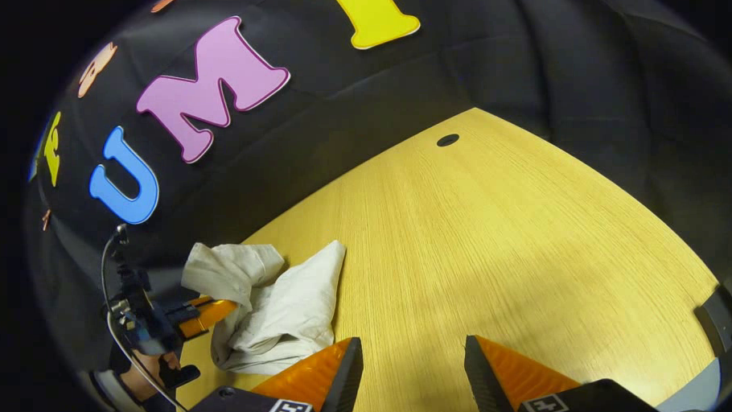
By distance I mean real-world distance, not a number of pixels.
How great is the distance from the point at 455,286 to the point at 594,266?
16.2cm

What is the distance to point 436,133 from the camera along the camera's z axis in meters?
0.642

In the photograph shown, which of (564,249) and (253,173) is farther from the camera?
(253,173)

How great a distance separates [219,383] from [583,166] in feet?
2.687

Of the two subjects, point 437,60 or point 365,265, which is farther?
point 437,60

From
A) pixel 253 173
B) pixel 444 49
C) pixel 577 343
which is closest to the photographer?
pixel 577 343

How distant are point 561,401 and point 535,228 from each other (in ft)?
0.880

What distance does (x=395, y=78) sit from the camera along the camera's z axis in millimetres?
589

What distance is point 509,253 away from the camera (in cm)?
26.2

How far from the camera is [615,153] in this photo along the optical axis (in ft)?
1.324

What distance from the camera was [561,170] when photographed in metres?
0.308

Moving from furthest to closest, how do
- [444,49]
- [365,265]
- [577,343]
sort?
1. [444,49]
2. [365,265]
3. [577,343]

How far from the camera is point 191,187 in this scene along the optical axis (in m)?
0.656

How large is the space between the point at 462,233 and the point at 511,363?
0.840 ft

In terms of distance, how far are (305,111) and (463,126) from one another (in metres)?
0.402

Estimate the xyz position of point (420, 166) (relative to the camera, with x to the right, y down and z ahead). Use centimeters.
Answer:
(11.6, -10.0, 54.9)

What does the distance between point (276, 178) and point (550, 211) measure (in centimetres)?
68.0

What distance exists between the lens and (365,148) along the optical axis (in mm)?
712

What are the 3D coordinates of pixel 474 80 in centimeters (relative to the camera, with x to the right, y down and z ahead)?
(27.9, -40.5, 59.7)

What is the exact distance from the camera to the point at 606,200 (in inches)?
8.78

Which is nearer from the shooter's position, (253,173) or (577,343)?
(577,343)

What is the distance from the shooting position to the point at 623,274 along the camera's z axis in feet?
0.491

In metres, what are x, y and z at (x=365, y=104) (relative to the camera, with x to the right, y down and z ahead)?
(-0.010, -0.300, 0.627)
